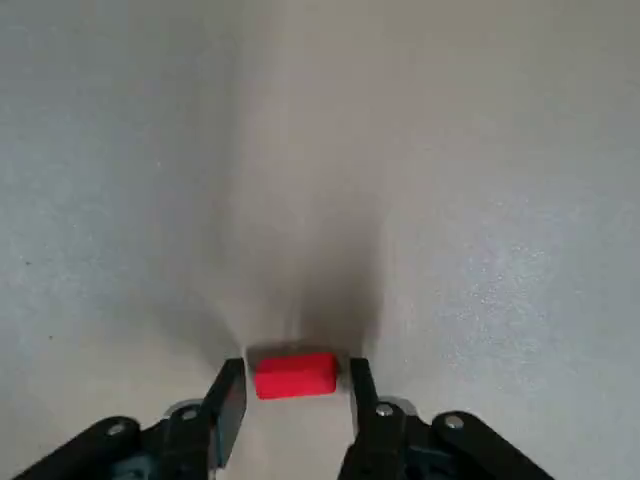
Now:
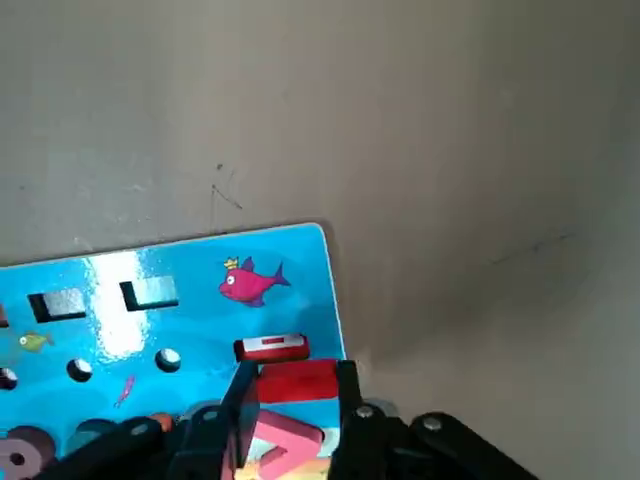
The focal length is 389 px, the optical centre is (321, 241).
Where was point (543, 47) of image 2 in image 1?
out of view
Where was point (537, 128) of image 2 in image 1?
out of view
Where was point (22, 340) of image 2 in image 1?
out of view
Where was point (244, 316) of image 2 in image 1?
out of view
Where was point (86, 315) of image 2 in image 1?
out of view
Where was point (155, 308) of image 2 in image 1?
out of view
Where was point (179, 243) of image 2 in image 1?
out of view
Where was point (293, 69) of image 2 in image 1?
out of view
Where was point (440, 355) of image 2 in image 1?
out of view
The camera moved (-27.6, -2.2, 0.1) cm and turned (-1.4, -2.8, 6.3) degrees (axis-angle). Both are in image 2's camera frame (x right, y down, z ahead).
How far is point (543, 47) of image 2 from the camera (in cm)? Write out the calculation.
Same point in image 1: out of view, so can't triangulate
Depth ~ 14.1 cm
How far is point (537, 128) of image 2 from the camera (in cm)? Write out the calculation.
Same point in image 1: out of view, so can't triangulate
Depth ~ 14.8 cm
